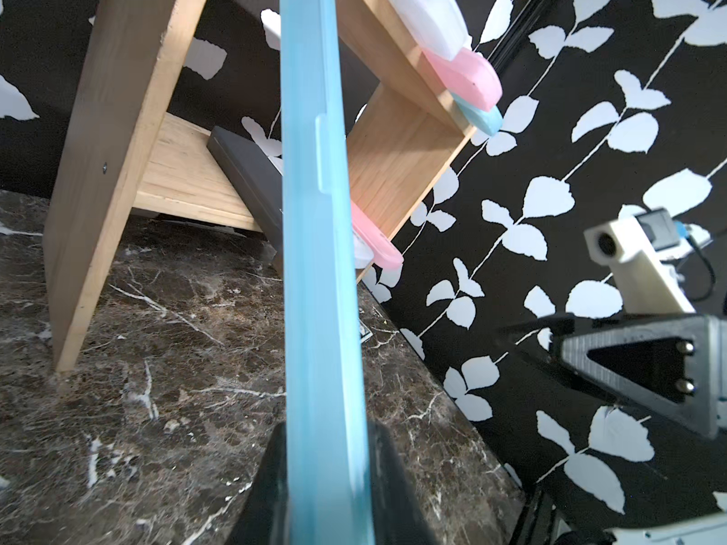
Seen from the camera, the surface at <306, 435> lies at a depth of 6.9 cm.
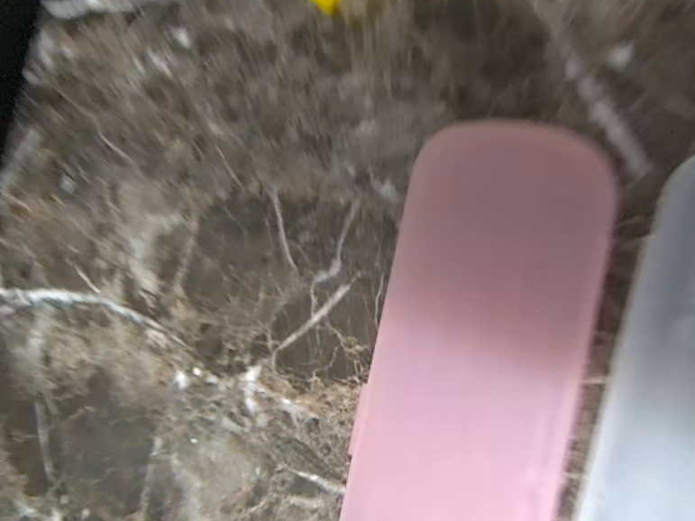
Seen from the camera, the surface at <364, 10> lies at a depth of 26.7 cm.
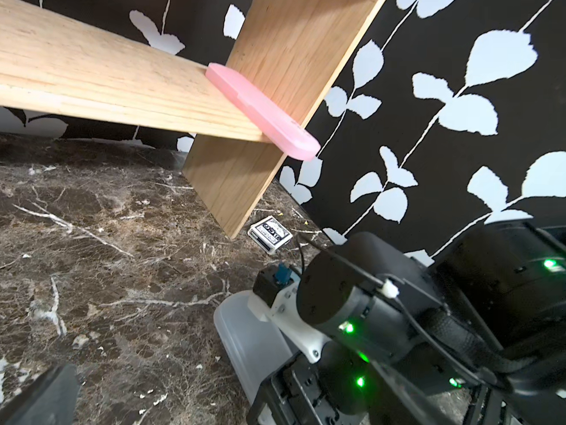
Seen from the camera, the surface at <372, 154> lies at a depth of 81.1 cm.
